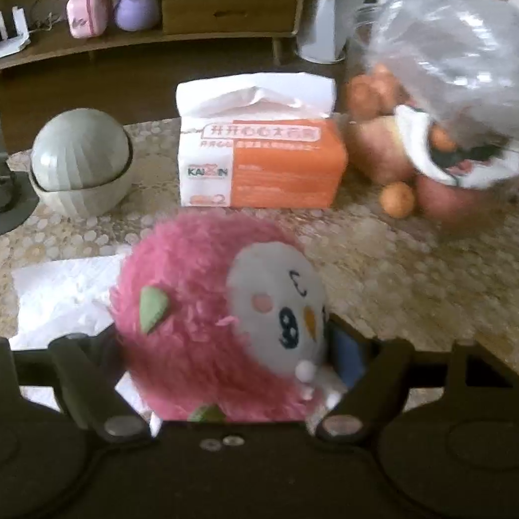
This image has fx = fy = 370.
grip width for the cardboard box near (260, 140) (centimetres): 12
